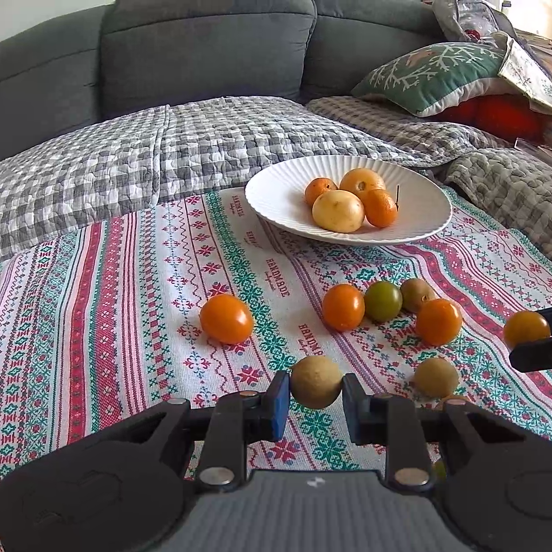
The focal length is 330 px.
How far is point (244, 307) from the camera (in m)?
0.223
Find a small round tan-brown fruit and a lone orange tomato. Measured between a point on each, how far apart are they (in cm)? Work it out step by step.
Small round tan-brown fruit: at (316, 381), depth ~ 14.4 cm
Lone orange tomato: at (226, 318), depth ~ 21.3 cm
Gap across the image ~ 6.4 cm
Depth gap = 21.3 - 14.4 = 6.9 cm
Distance = sqrt(gap across the image**2 + depth gap**2) = sqrt(6.4**2 + 6.9**2) = 9.4 cm
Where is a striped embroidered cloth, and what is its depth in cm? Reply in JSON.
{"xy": [102, 311], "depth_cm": 23.1}
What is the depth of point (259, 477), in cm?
6.0
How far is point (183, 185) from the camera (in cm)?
36.8
